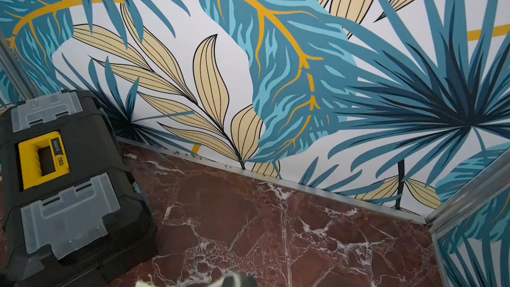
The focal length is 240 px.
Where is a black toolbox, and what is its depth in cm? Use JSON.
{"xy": [80, 227], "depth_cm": 37.2}
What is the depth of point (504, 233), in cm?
48.5
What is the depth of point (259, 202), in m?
0.635
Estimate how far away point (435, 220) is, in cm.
63.5
